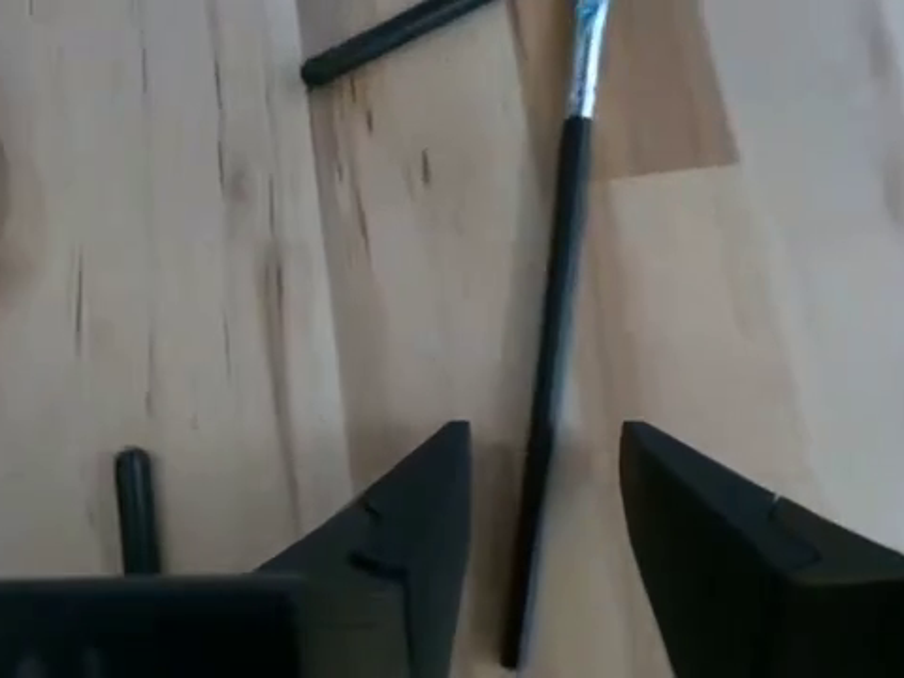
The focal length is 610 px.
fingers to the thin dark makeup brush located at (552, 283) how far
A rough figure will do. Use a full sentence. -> The straight-line distance between the gripper tips and the thin dark makeup brush located at (552, 283) is 32mm.
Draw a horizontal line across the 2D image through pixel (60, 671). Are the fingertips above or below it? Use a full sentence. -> In the 2D image, the fingertips are above pixel (60, 671).
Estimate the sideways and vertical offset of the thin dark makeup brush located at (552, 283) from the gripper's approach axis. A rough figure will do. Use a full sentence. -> It's 1mm to the right and 24mm up in the gripper's frame.
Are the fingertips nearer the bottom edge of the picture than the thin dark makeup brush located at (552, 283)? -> Yes.
